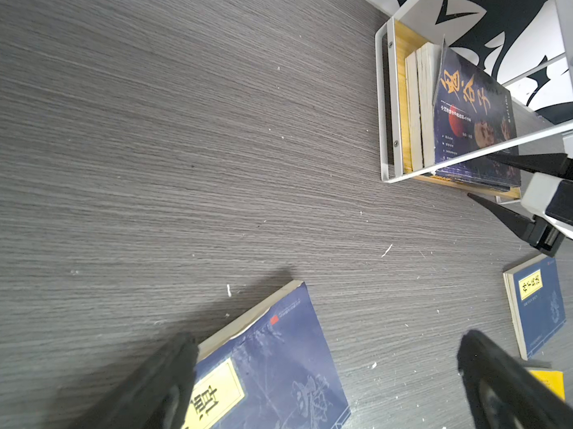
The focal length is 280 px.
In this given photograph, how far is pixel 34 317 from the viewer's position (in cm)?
20.0

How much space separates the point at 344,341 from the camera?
0.289 meters

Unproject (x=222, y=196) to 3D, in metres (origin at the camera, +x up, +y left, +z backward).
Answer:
(0.016, 0.054, -0.253)

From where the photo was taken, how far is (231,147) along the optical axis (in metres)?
0.262

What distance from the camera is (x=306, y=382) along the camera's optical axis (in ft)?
0.837

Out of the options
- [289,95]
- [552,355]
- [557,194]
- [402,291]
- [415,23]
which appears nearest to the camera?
[557,194]

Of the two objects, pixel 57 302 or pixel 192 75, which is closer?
pixel 57 302

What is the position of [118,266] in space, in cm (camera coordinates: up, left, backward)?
(-3.3, 11.6, -21.9)

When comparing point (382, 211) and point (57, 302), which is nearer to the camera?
point (57, 302)

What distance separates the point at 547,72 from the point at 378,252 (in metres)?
0.588

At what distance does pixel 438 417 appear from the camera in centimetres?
32.7

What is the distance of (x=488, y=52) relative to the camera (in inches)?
18.42

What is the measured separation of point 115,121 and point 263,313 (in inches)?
7.14

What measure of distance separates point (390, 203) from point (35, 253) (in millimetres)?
321

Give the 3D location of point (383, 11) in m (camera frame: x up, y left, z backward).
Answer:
(0.307, -0.156, -0.404)

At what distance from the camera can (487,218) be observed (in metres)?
0.427

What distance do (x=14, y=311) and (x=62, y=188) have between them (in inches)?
2.88

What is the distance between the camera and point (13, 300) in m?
0.197

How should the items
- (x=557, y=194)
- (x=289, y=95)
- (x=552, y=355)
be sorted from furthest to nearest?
(x=552, y=355) > (x=289, y=95) > (x=557, y=194)

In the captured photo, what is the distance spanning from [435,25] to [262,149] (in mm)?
408

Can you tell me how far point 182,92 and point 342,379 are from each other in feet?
0.976

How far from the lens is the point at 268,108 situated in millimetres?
282

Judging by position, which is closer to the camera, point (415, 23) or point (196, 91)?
point (196, 91)
